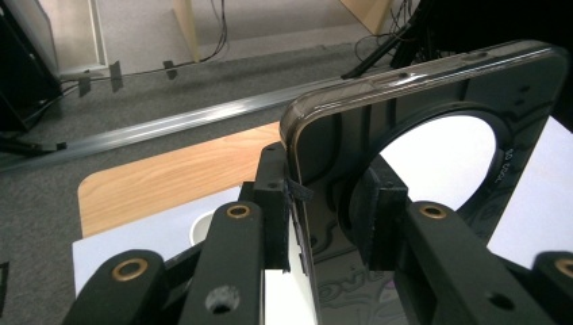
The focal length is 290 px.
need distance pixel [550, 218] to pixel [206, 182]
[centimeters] around 50.5 cm
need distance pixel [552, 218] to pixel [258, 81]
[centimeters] around 133.6 cm
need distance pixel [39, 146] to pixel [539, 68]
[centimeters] around 147.0 cm
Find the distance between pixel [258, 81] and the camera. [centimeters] around 154.4 cm
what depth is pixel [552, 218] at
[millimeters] around 425 mm
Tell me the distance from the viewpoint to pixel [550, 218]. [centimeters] around 42.5 cm
